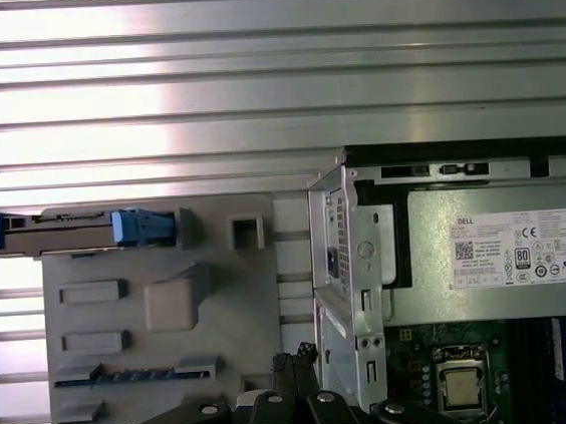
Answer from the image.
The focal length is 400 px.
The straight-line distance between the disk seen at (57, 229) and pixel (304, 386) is one hundred sixty-seven millimetres.
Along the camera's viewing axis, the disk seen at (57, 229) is two hundred nineteen millimetres out.
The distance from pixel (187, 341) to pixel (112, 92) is two hundred forty-eight millimetres.
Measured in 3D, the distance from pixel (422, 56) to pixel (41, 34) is three hundred seventy-four millimetres.
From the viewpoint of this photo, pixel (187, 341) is three hundred sixty-five millimetres away.
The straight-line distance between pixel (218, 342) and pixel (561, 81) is four hundred twenty-four millimetres.
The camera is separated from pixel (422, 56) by three hundred ninety-seven millimetres.
